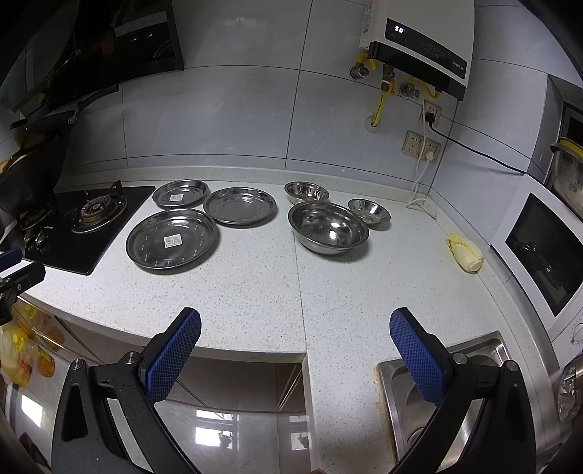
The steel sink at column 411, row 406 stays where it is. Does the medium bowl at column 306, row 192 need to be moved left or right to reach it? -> Right.
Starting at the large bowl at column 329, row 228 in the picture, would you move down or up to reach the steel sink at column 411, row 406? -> Down.
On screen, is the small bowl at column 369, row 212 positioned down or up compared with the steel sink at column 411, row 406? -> Up.
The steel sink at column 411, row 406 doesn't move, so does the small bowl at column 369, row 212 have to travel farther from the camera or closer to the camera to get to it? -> Closer.
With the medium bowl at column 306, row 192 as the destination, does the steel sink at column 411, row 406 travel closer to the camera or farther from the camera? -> Farther.
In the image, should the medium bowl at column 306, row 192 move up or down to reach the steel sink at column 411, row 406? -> Down.
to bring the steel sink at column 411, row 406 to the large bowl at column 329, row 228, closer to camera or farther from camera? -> Farther.
